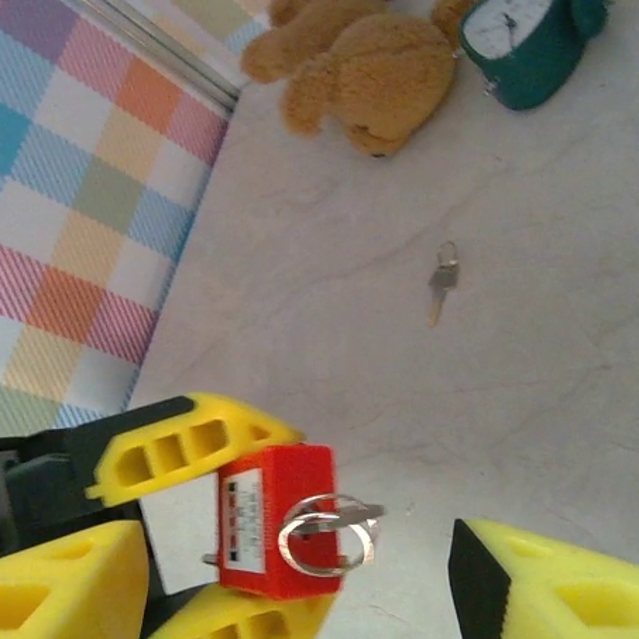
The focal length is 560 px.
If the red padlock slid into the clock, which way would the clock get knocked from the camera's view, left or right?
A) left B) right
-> B) right
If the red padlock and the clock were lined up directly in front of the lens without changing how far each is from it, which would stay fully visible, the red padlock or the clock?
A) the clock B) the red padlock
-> B) the red padlock
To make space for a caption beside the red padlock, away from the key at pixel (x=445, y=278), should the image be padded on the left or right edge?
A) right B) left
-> B) left
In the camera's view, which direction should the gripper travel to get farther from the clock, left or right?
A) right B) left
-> B) left
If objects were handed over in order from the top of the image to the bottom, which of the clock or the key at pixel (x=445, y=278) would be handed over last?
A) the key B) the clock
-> A) the key
